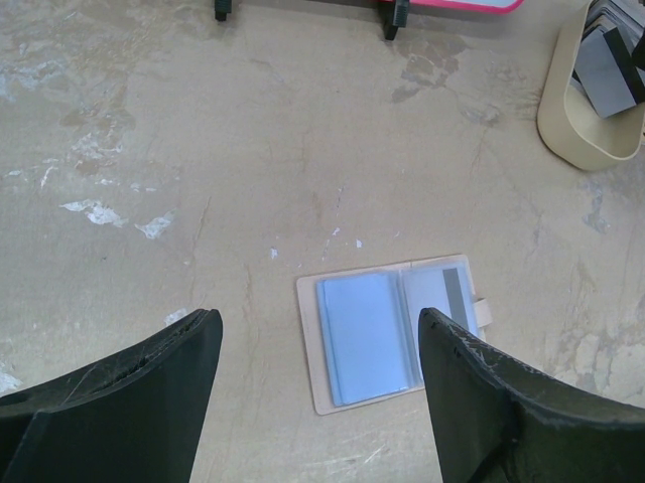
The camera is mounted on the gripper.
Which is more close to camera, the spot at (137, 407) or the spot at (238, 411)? spot at (137, 407)
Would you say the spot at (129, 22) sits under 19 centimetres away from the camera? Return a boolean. False
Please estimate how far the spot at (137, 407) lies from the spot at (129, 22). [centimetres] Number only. 34.3
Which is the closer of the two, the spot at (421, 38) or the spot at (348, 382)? spot at (348, 382)
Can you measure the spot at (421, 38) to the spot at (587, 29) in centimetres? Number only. 17.2
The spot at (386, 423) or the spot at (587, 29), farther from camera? spot at (587, 29)
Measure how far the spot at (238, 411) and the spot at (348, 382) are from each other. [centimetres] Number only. 8.3
